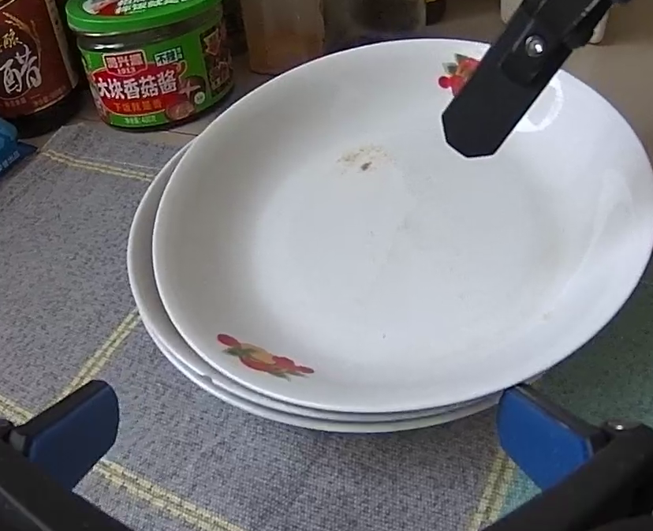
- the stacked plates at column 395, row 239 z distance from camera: 23 cm.
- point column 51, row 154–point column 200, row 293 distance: 20 cm.
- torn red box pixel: Not found.
